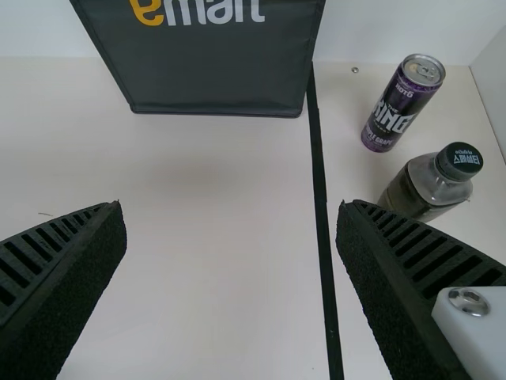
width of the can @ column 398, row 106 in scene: 5.6 centimeters.
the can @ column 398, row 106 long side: 15.4 centimeters.
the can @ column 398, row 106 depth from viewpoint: 41.2 centimeters.
